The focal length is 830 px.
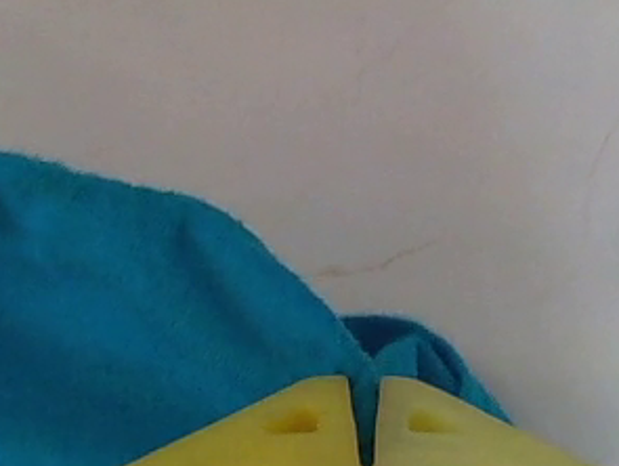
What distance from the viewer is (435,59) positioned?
364 millimetres

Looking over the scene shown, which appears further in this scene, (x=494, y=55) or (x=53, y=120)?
(x=53, y=120)

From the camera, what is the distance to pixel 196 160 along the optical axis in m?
0.39

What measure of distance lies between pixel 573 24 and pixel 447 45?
56mm

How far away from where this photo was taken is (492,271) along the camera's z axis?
33.4cm

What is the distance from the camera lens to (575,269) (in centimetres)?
32.4

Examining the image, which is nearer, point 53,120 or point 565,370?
point 565,370

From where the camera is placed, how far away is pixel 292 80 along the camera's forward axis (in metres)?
0.38

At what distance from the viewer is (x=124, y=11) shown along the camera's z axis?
0.42m

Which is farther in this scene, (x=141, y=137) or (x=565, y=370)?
(x=141, y=137)

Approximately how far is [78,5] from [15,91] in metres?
0.06

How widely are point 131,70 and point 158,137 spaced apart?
4.2 cm

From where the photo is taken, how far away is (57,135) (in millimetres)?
415

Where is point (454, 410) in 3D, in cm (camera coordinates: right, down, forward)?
(1.5, 1.8, 8.5)

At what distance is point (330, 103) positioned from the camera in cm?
37.3

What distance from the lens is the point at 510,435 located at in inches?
3.16

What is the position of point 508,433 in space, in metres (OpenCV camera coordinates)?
(0.019, 0.019, 0.081)

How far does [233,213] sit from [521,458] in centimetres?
30.6

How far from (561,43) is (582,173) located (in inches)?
2.37

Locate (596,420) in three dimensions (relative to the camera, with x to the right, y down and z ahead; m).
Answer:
(0.107, 0.069, 0.310)

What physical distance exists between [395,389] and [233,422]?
0.02 m
